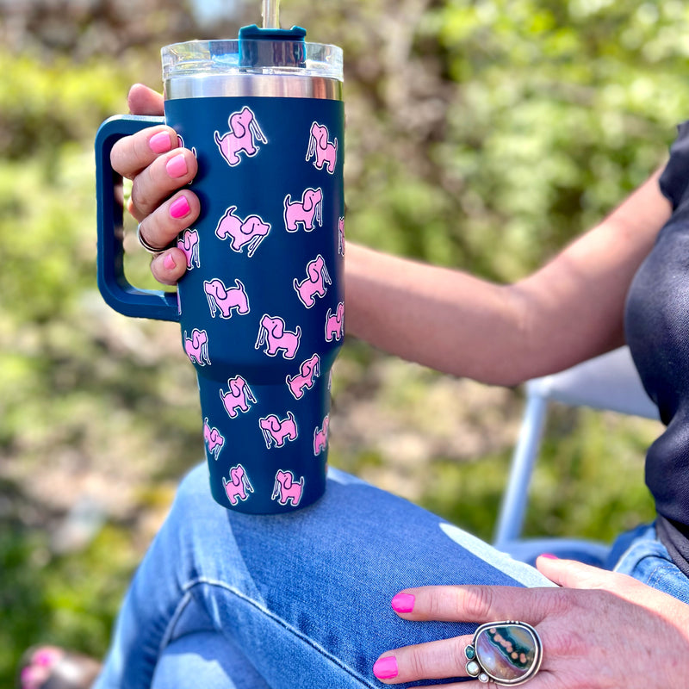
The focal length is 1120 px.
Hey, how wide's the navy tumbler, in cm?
13.2cm
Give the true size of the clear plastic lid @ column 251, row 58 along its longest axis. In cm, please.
9.5cm
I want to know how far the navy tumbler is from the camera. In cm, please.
60.0cm
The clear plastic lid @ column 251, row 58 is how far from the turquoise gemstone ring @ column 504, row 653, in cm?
34.4cm
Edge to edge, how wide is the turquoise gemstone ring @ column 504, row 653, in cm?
3.5cm
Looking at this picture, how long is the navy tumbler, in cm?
26.3cm
